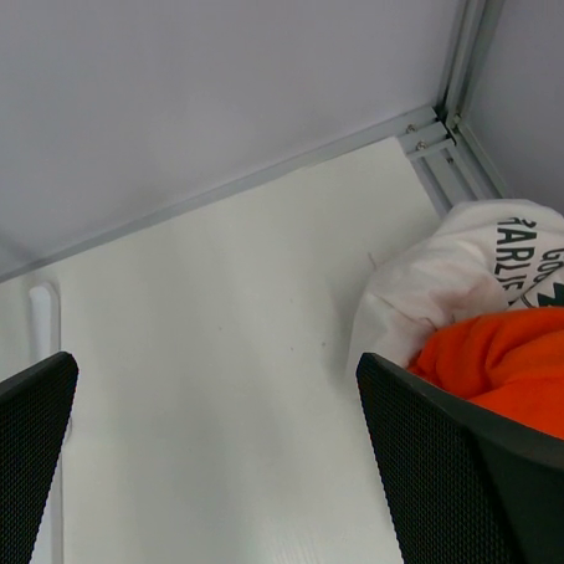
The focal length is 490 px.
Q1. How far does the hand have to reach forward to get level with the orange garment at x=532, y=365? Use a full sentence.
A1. For the fingertips to be even with the orange garment, the arm must advance 9.3 centimetres.

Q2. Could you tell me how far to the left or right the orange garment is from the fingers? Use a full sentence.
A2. To be in line with the orange garment, the fingertips should slide 21.5 centimetres right.

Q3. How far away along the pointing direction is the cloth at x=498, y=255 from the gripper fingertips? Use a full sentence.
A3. Moving straight along its axis, the tool tip reaches the level of the cloth at x=498, y=255 after 22.2 centimetres.

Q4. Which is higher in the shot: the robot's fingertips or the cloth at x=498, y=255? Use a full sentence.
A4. The cloth at x=498, y=255 is higher in the shot.

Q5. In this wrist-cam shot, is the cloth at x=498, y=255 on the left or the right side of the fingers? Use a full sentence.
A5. To grasp the cloth at x=498, y=255, the jaws have to slide right.

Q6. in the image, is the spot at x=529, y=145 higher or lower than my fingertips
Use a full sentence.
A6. In the image, the spot at x=529, y=145 appears higher than the fingertips.

